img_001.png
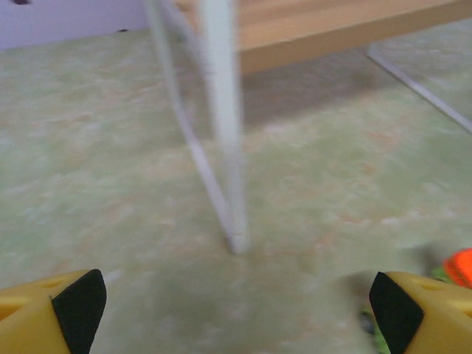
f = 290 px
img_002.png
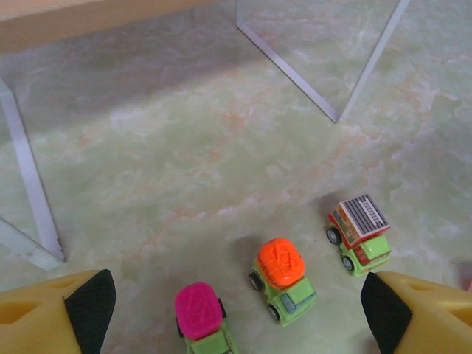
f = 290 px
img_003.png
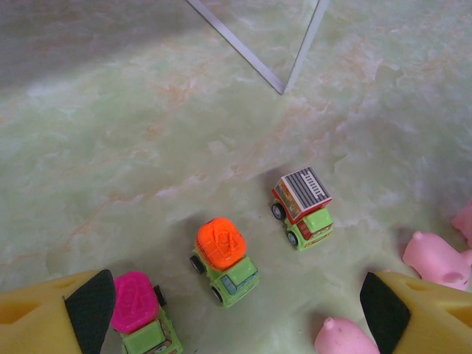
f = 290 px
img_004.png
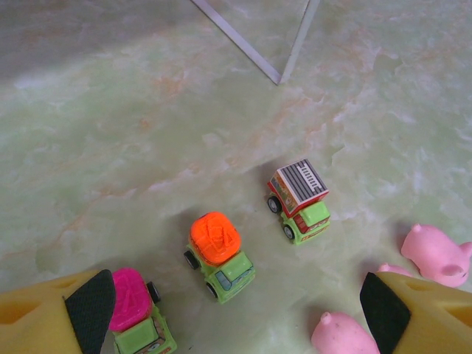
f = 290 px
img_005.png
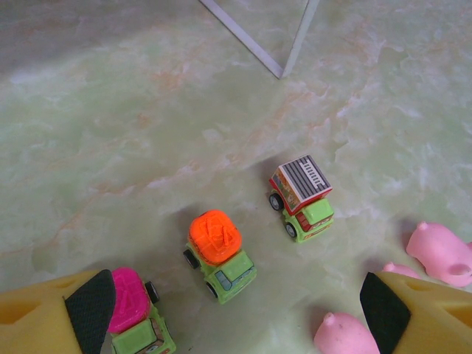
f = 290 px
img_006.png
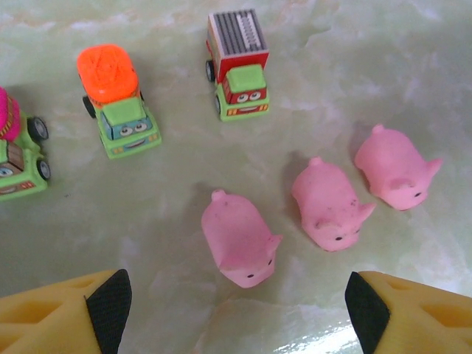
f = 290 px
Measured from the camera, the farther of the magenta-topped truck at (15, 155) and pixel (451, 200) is pixel (451, 200).
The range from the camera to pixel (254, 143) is 17 cm.
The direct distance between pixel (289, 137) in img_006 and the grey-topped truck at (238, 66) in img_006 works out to 5 cm.
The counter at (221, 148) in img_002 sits 27 cm from the camera.
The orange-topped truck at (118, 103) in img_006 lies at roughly 14 cm from the camera.
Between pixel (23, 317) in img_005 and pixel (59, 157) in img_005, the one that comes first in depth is pixel (23, 317) in img_005.
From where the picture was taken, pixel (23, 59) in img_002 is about 32 cm away.
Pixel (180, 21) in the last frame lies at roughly 19 cm from the camera.
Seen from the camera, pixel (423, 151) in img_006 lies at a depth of 19 cm.
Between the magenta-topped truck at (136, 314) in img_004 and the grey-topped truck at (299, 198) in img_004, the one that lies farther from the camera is the grey-topped truck.
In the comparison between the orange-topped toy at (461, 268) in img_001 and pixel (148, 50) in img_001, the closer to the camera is the orange-topped toy at (461, 268) in img_001.
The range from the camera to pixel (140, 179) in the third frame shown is 22 cm.
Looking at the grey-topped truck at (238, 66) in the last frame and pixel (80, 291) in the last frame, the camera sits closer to pixel (80, 291) in the last frame.
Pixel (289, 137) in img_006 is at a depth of 18 cm.
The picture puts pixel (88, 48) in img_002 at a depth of 34 cm.
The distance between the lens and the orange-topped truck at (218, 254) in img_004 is 17 cm.
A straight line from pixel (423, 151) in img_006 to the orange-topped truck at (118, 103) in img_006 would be 19 cm long.
